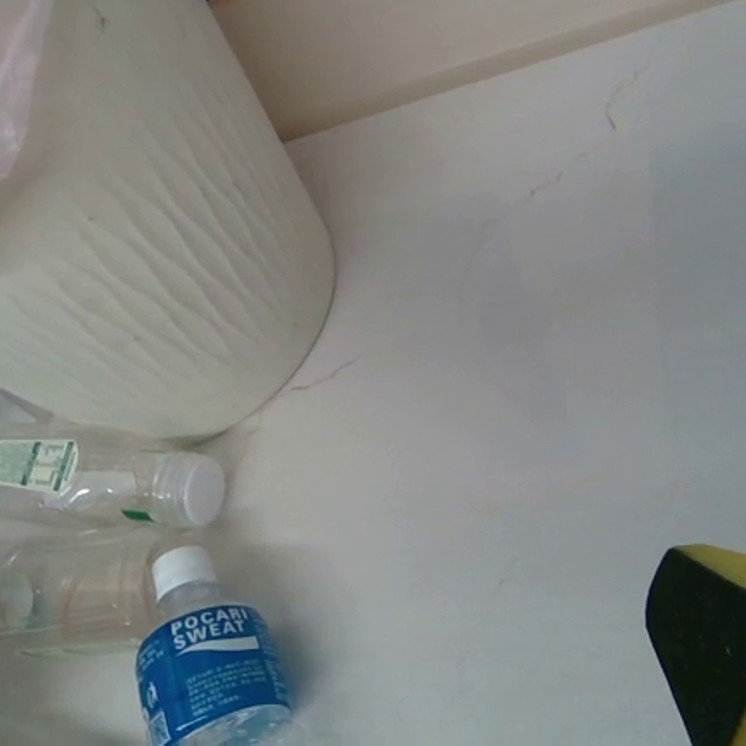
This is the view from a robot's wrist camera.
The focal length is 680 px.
> Figure out the three-component gripper-frame offset to the Pocari Sweat bottle located at column 212, row 684. Report lengths in centimeters.
4.2 cm to the left, then 18.6 cm down, then 11.6 cm forward.
> Distance between end-effector fingertips and the white-capped bottle located at column 89, row 476? Report lengths in centimeters.
Approximately 31.8 cm.
